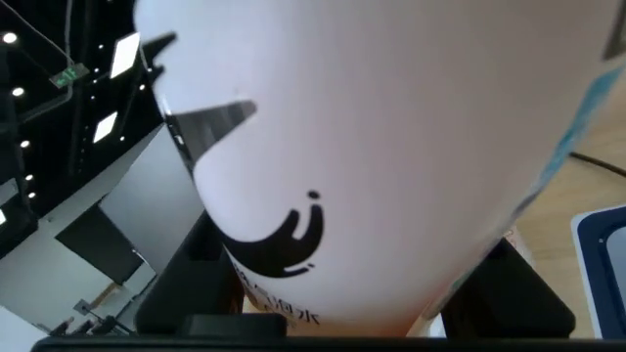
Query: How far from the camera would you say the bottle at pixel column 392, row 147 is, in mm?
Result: Its depth is about 48 mm.
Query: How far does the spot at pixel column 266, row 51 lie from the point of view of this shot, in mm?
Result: It's 44 mm away.
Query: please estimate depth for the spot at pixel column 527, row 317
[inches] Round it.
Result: It's roughly 3 in from the lens.
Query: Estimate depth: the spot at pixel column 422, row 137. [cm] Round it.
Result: Roughly 5 cm from the viewpoint.
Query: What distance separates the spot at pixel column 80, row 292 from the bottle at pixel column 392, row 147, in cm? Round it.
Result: About 533 cm.
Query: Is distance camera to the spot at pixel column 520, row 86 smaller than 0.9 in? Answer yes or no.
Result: No
